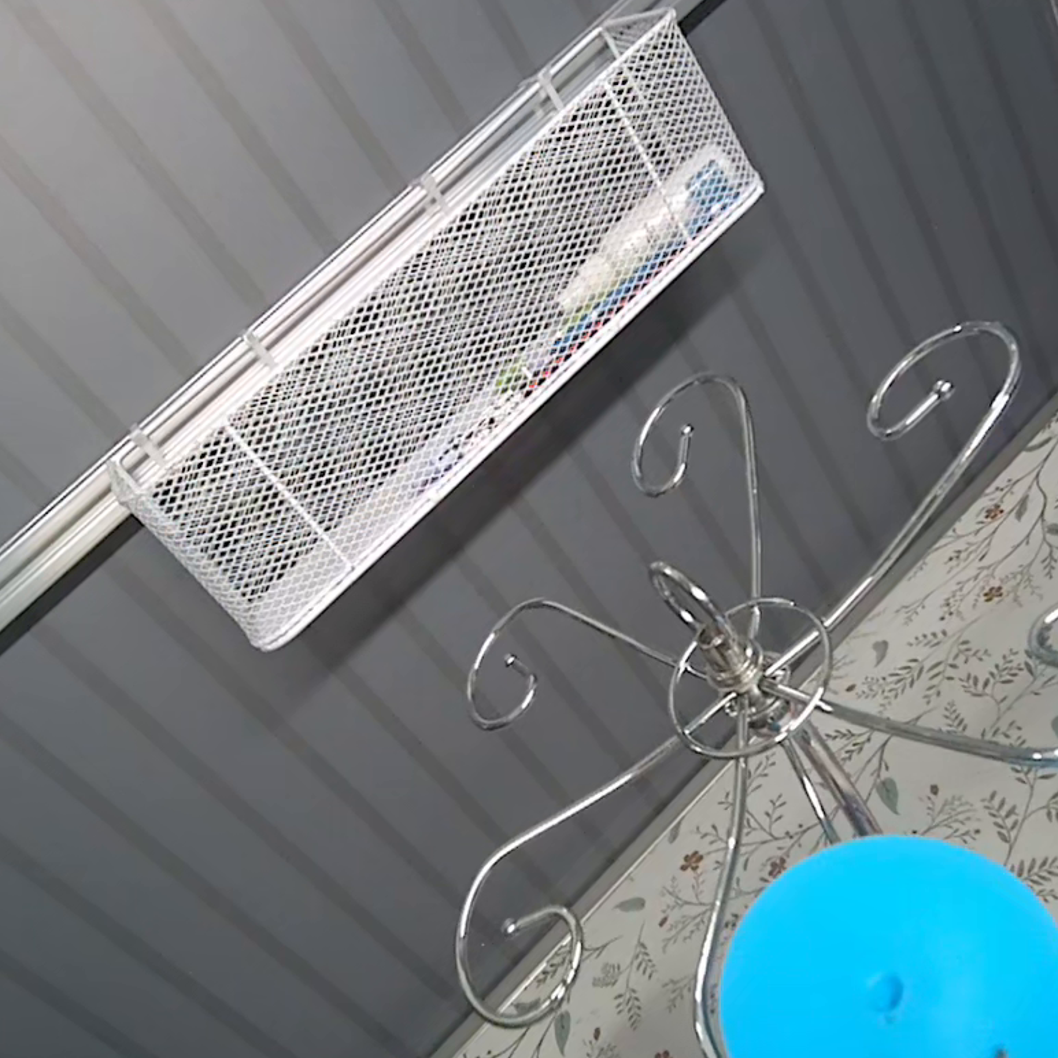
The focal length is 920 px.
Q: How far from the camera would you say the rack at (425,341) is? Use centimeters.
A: 48.6
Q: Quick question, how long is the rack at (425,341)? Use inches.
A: 15.1
